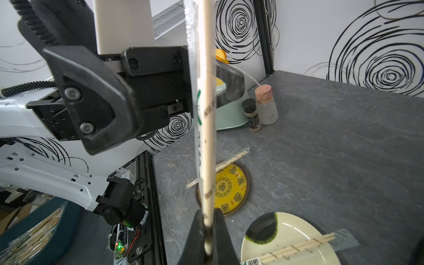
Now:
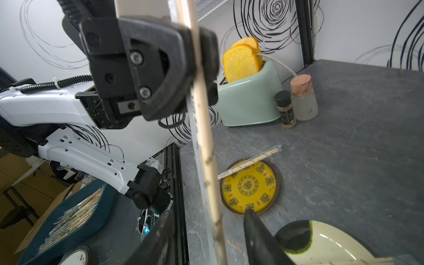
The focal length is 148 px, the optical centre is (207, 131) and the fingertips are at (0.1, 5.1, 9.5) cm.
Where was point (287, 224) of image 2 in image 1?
[257, 218]
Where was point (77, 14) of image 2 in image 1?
[43, 30]
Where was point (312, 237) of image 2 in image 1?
[277, 226]
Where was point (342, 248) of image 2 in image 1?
[299, 231]
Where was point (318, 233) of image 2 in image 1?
[282, 222]
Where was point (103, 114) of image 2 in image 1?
[63, 124]
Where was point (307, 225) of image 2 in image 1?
[273, 216]
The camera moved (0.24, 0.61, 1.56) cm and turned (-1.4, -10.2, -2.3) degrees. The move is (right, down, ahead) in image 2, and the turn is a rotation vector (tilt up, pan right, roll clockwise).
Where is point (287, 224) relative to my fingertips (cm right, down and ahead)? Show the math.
Same point in image 1: (257, 218)
Lens distortion: small
With the camera's turn undone = (257, 218) rotated by (1.4, 10.2, 2.3) degrees = (284, 222)
Parallax in x = 284 - 287 = -3 px, too small to triangulate
Estimated depth ~ 27.2 cm
Right of the camera ~ 14.7 cm
Down from the camera ~ 15.9 cm
Offset = (right, down, depth) - fingertips = (14.7, 15.9, 27.2) - (0.1, 5.1, 9.5) = (14.6, 10.8, 17.7) cm
Between the fingers? no
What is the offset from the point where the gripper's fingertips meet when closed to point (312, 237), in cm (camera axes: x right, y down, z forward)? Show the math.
Same point in image 1: (277, 226)
Lens distortion: small
With the camera's turn undone = (277, 226) rotated by (1.4, 10.2, 2.3) degrees = (307, 234)
Parallax in x = 307 - 312 = -5 px, too small to triangulate
Estimated depth ~ 25.2 cm
Right of the camera ~ 17.8 cm
Down from the camera ~ 16.7 cm
Offset = (right, down, depth) - fingertips = (17.8, 16.7, 25.2) - (0.1, 5.1, 9.5) = (17.7, 11.6, 15.7) cm
Between the fingers? no
